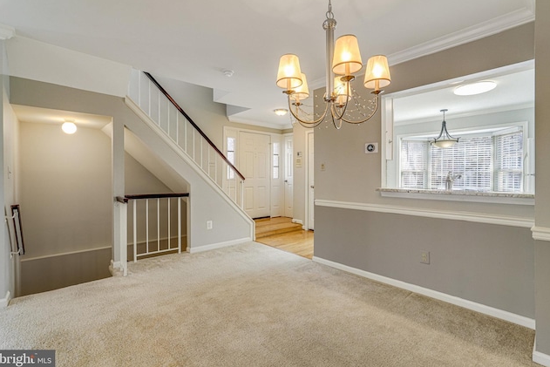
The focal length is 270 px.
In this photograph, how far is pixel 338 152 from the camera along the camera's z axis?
3317mm

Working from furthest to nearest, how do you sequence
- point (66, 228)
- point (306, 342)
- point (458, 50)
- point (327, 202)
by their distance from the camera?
point (66, 228)
point (327, 202)
point (458, 50)
point (306, 342)

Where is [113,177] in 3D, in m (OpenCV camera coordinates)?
(-2.01, -0.08, 3.32)

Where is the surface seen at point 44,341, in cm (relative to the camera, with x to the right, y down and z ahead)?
(-157, 108, 182)

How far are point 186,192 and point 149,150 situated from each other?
838 millimetres

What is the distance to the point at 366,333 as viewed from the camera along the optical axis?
1.96m

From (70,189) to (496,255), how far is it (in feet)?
17.6

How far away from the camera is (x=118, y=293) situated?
260 cm

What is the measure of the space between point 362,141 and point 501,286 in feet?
5.90

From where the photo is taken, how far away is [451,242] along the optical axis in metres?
2.46

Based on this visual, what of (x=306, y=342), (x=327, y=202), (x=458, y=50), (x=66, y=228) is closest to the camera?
(x=306, y=342)

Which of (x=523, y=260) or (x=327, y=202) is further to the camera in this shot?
(x=327, y=202)

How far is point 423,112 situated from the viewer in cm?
464

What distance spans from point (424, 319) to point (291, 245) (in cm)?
243

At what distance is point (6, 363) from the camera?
164 cm

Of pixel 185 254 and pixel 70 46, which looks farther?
pixel 185 254

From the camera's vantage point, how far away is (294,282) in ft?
9.47

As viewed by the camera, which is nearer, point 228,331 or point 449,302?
point 228,331

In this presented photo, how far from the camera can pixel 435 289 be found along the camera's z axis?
2.55m

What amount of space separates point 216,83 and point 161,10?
62.5 inches

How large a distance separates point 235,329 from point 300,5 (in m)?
2.44

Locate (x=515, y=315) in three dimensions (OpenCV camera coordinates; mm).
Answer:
(1906, 1043, 2130)

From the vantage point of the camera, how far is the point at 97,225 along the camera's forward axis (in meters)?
4.37
